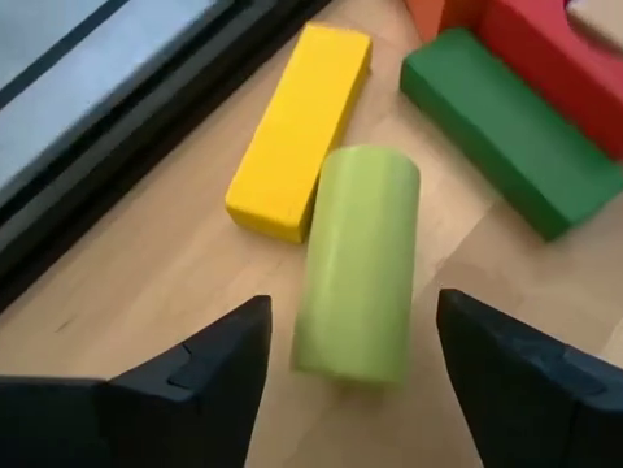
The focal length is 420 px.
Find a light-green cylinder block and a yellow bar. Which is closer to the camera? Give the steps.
Light-green cylinder block: at (358, 264), depth ≈ 10.6 cm
Yellow bar: at (300, 128), depth ≈ 13.5 cm
Depths: 10.6 < 13.5
Closer: light-green cylinder block
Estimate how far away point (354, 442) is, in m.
0.12
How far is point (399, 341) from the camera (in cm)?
10.4
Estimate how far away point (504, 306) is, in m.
0.12
